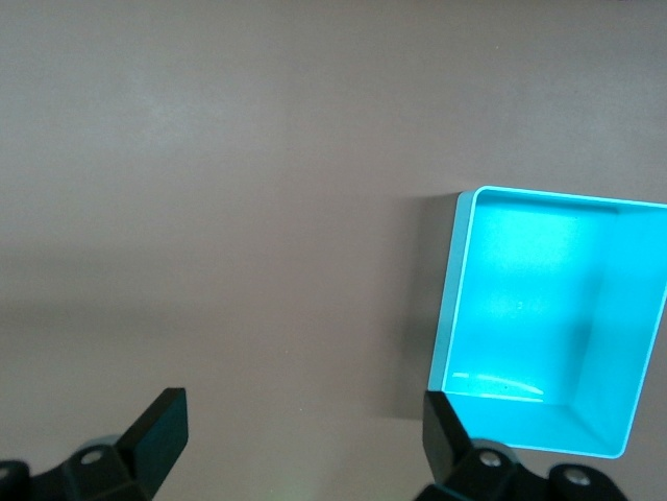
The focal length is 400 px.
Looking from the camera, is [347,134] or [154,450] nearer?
[154,450]

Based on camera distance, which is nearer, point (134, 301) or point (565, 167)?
point (565, 167)

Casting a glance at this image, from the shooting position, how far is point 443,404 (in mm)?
134

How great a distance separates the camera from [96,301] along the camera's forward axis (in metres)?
0.590

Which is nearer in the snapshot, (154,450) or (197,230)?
(154,450)

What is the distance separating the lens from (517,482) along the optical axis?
99 mm

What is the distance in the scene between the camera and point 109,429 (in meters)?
0.631

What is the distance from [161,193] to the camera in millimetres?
557

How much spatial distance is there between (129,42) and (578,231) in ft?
2.138

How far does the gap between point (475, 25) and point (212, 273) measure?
481 millimetres

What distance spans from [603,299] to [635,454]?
26.3 cm

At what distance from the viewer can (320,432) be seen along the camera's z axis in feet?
2.041

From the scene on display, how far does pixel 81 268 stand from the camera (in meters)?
0.580

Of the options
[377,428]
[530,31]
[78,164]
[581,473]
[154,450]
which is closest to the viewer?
[581,473]

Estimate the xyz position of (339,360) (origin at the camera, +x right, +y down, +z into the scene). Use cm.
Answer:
(0.5, 16.1, 59.8)

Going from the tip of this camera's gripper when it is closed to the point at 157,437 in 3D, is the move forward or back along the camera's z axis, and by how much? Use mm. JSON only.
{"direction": "back", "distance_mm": 39}

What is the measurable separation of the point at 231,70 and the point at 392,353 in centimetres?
44.9

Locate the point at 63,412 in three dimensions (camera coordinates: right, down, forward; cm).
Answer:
(-42.8, 25.2, 62.7)

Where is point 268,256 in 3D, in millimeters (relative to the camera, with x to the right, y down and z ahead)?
(-95, 6, 570)

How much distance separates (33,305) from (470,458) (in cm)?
68.7

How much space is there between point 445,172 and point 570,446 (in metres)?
0.393

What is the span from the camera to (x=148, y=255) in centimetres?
57.4

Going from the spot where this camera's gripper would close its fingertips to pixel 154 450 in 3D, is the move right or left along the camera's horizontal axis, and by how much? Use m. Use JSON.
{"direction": "left", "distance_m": 0.045}

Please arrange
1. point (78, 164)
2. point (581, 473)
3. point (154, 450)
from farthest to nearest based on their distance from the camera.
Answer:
point (78, 164) → point (154, 450) → point (581, 473)

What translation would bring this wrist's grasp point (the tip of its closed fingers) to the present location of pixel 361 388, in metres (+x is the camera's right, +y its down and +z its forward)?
(0.049, 0.146, 0.442)

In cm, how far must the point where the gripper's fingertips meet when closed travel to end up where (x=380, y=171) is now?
42.1

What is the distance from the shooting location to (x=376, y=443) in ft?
2.045
